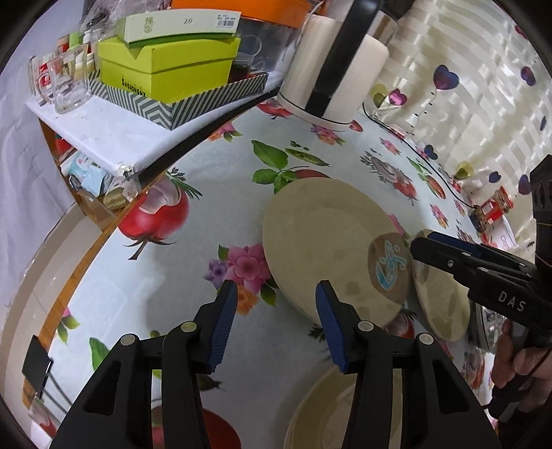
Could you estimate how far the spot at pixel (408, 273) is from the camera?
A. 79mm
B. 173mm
B
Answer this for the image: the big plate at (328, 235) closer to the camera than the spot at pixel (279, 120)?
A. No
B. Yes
B
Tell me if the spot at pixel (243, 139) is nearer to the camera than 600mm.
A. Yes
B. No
A
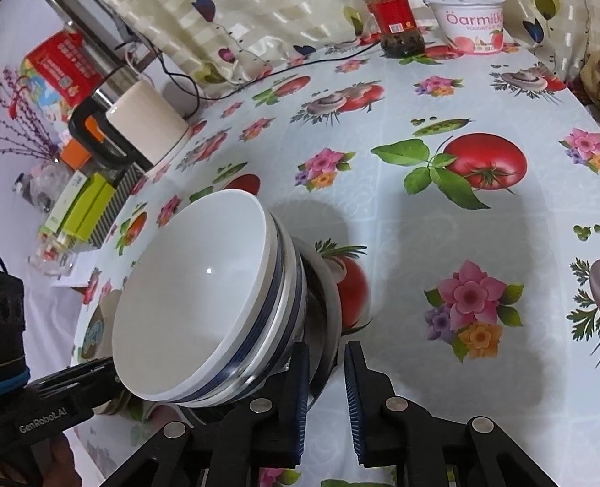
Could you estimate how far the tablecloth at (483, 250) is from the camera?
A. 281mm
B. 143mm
B
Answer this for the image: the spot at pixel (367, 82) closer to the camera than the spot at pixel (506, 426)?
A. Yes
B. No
B
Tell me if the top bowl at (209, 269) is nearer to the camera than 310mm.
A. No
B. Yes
B
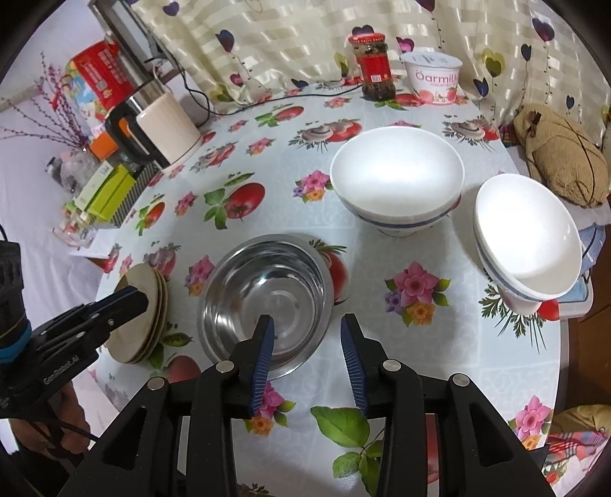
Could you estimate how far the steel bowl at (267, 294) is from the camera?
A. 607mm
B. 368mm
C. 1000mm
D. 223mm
D
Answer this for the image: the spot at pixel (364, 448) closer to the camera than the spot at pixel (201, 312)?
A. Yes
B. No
A
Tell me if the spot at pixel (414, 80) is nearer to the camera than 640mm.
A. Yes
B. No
A
